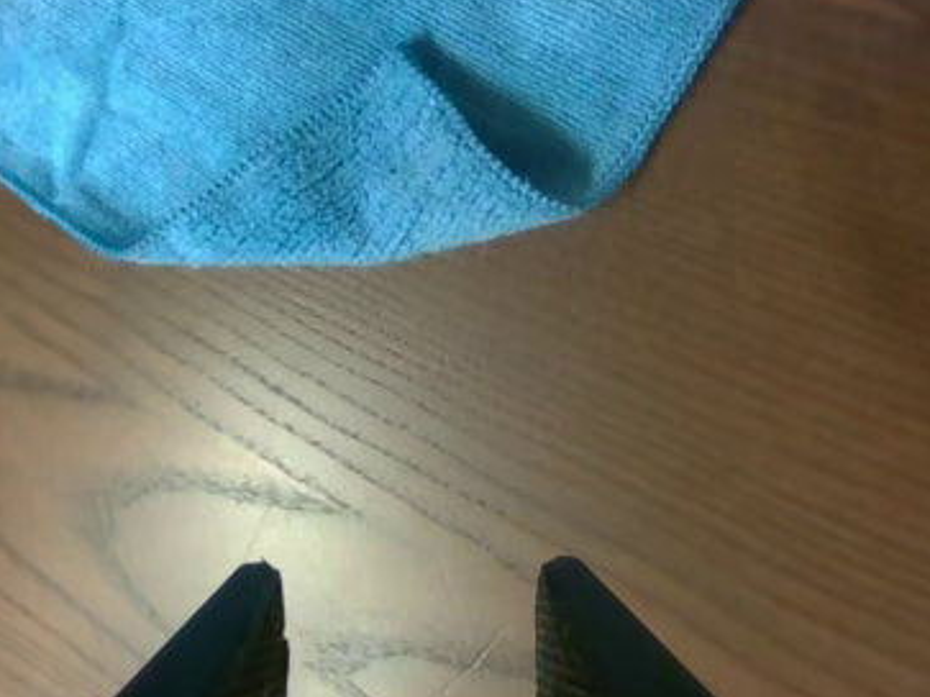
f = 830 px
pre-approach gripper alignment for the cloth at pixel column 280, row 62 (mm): left by 36, up by 38
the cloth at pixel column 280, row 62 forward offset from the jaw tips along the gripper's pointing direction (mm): 180
